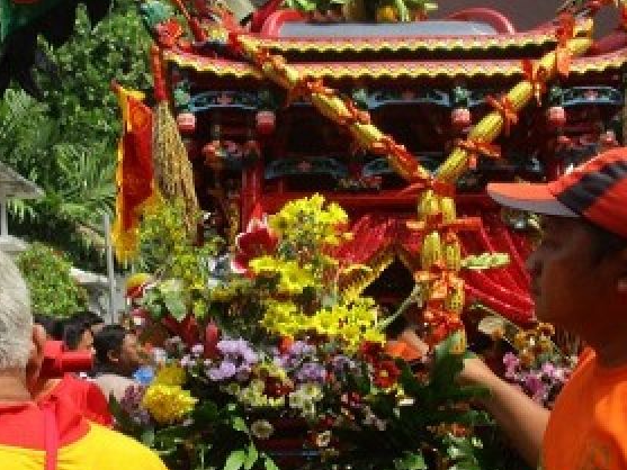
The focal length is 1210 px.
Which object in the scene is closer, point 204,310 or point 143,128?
point 204,310

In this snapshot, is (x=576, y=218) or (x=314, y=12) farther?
(x=314, y=12)

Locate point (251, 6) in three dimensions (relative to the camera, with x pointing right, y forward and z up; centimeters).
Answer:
(-41, 795, 150)

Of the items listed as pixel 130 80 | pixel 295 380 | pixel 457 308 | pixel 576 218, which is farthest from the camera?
pixel 130 80

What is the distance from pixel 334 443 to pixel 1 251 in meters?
2.43

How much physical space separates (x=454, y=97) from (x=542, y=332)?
1128 mm

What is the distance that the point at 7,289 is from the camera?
1700mm

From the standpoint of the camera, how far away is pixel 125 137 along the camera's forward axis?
5787 mm

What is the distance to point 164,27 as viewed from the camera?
4.91 meters

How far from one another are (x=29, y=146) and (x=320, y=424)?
1854cm

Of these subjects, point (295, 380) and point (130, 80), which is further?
point (130, 80)

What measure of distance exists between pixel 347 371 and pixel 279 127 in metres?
1.78

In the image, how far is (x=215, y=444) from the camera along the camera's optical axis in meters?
4.00

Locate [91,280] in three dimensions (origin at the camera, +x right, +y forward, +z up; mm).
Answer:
(-4042, 21985, -832)

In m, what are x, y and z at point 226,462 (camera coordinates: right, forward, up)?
(-0.28, 3.90, -0.74)

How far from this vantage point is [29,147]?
2175 cm

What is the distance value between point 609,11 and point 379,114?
5523 millimetres

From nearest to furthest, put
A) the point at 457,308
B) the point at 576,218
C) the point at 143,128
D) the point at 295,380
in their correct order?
the point at 576,218
the point at 295,380
the point at 457,308
the point at 143,128

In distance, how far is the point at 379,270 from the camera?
5.14m

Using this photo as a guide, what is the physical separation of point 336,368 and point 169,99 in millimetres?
1632

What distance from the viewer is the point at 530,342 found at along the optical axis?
14.7 feet

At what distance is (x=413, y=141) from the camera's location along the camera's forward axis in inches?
232

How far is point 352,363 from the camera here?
404cm
